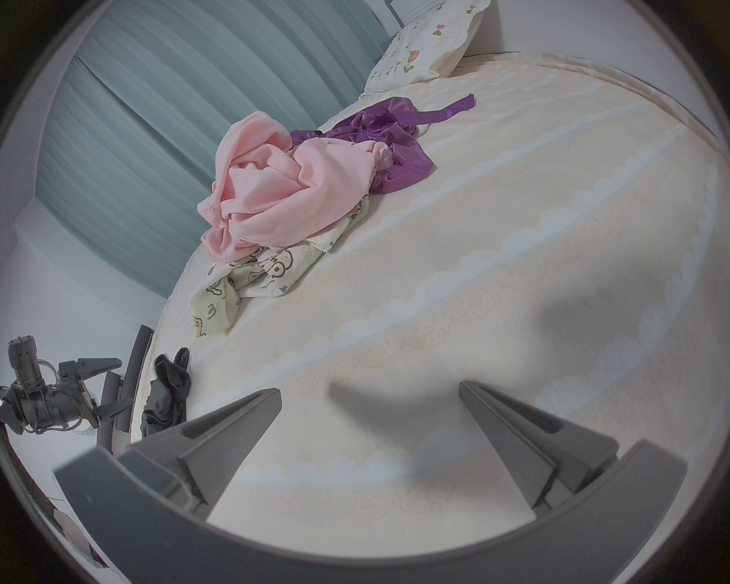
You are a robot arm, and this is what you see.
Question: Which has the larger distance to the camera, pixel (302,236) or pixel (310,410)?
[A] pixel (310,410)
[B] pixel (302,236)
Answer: B

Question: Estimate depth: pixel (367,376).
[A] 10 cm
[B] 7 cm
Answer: A

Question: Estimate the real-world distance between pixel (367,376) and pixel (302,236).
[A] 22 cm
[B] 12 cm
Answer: B

